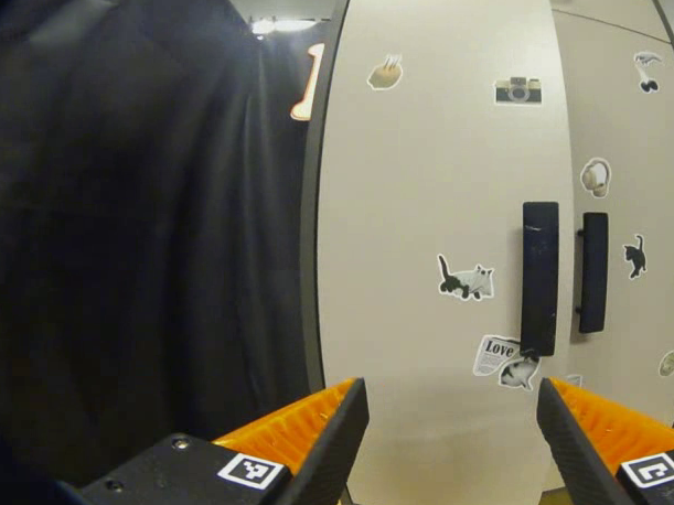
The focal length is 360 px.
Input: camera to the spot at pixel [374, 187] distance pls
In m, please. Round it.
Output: 0.32
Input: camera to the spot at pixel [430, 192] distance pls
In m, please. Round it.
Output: 0.30
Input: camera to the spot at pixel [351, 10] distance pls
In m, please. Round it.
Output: 0.35
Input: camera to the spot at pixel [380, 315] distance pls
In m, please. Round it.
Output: 0.32
